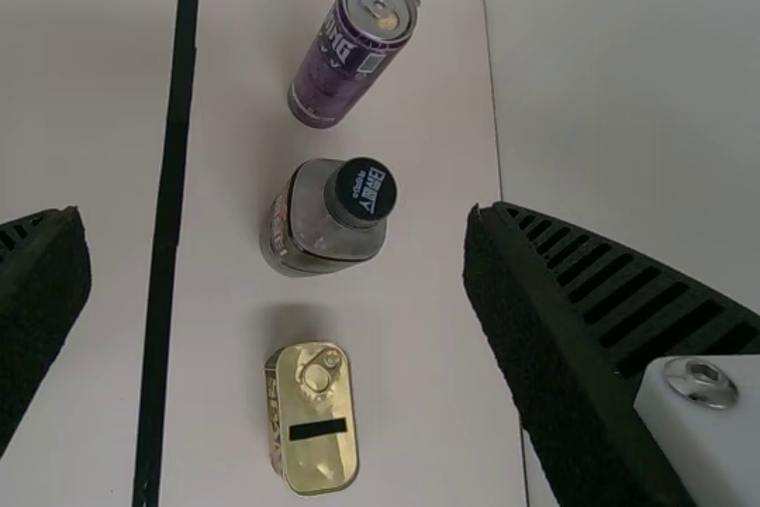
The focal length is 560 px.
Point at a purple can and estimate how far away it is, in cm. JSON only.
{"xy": [369, 24], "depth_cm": 36.9}
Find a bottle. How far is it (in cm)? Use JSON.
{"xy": [325, 227], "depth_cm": 33.7}
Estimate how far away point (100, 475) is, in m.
0.379
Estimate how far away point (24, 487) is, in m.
0.365
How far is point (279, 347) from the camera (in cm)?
43.9
